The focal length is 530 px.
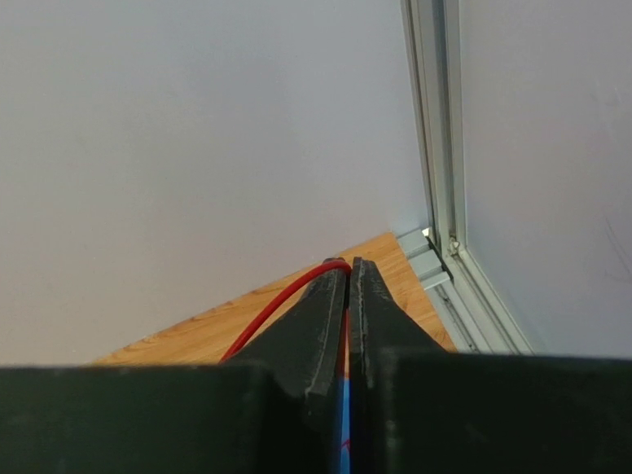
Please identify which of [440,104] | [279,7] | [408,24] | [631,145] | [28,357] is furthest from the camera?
[28,357]

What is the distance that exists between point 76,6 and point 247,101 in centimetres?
12.3

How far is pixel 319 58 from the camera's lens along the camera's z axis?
1.207 ft

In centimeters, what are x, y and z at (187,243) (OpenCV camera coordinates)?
(-11.2, 0.5, 47.0)

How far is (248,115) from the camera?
386mm

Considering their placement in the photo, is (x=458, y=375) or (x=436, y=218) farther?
(x=436, y=218)

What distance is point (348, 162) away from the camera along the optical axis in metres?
0.458

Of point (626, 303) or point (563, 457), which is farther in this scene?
point (626, 303)

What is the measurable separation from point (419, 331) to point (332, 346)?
0.055ft

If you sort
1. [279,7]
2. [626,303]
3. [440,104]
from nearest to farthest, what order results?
[626,303]
[279,7]
[440,104]

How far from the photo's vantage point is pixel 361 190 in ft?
1.612

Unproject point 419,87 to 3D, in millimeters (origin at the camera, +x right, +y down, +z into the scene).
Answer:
(81, -117, 401)

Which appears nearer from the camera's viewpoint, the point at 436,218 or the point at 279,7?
the point at 279,7

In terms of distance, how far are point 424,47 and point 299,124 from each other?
4.36 inches

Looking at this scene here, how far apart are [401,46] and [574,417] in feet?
1.263

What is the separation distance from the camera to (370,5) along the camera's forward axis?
13.72 inches

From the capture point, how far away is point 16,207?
1.254 ft

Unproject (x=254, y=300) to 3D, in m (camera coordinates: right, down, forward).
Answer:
(-0.062, 0.064, 0.550)

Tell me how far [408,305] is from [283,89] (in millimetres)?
242

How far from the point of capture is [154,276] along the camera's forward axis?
1.605 ft

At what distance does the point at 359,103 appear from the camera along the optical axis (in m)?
0.411

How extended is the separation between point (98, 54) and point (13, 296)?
0.236 meters

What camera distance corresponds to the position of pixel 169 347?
1.785 ft
